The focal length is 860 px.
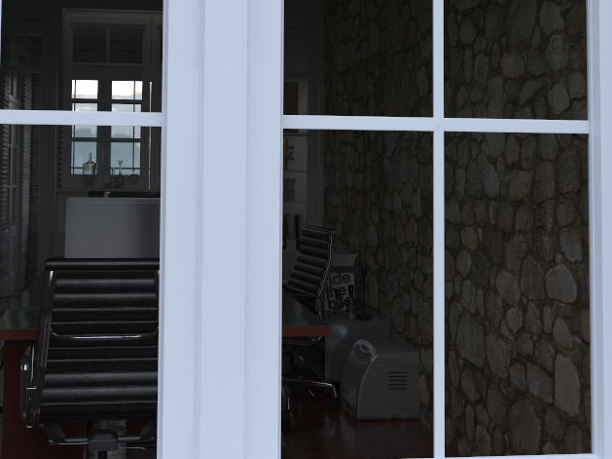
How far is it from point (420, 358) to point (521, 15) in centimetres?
206

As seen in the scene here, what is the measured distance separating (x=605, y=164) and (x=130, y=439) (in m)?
2.34

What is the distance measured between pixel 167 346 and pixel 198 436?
0.48 feet

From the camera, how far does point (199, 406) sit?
1381 millimetres

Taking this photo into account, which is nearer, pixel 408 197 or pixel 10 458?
pixel 10 458

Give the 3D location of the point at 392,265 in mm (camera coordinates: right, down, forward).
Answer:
(519, 211, 5346)

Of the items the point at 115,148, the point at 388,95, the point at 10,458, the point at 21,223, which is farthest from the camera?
the point at 21,223

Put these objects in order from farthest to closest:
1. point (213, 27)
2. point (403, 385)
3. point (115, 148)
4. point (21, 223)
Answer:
point (21, 223), point (115, 148), point (403, 385), point (213, 27)

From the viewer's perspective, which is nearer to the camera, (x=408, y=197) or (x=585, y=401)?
(x=585, y=401)

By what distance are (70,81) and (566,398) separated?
5059 mm

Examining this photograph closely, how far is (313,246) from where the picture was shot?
5136 millimetres

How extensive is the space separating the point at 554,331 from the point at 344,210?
3.21 metres

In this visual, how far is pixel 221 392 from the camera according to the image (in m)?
1.38

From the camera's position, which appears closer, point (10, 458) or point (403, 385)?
point (10, 458)

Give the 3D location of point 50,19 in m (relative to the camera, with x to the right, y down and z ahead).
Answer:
(-2.04, -1.66, 6.62)

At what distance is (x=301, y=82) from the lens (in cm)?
818

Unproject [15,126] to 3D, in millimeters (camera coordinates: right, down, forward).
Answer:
(-3222, -1129, 9266)

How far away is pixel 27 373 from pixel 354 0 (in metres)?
3.96

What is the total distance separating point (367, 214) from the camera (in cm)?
586

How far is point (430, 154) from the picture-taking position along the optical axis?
4666 mm

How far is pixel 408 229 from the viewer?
505 cm

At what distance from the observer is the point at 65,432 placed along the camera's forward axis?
365 centimetres

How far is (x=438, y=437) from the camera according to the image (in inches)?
59.1
